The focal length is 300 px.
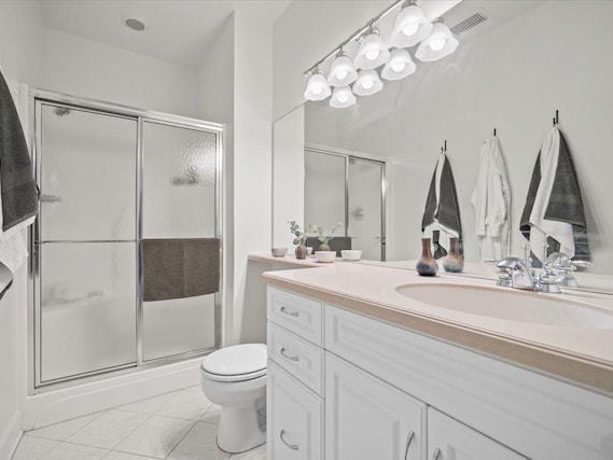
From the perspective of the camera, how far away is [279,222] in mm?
2303

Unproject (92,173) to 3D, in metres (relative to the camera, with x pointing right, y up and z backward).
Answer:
(-1.45, 0.38, -2.02)

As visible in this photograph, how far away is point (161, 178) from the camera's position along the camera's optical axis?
2160 millimetres

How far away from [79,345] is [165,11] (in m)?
2.41

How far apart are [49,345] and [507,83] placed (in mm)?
2705

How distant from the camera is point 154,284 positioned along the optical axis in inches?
78.8

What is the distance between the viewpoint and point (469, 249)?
4.10 feet

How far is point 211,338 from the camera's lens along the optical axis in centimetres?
230

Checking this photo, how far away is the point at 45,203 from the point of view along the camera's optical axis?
5.87 ft

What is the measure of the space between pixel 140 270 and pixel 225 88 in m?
1.49

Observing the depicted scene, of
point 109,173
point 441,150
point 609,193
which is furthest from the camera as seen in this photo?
point 109,173

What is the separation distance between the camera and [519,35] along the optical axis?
1.07m

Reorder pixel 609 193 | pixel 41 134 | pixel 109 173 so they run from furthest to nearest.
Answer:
pixel 109 173, pixel 41 134, pixel 609 193

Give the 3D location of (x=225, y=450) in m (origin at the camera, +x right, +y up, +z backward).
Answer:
(-0.39, -1.06, -1.45)

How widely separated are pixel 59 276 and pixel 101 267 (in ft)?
0.74

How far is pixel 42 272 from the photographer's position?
1737mm

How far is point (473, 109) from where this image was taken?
1.21 meters

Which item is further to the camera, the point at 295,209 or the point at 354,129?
the point at 295,209

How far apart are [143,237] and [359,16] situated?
1865mm

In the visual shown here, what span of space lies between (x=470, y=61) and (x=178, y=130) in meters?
1.85

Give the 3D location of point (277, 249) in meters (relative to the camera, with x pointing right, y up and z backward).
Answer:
(-0.20, -0.13, -2.06)

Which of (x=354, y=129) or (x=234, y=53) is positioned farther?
(x=234, y=53)

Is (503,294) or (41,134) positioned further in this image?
(41,134)
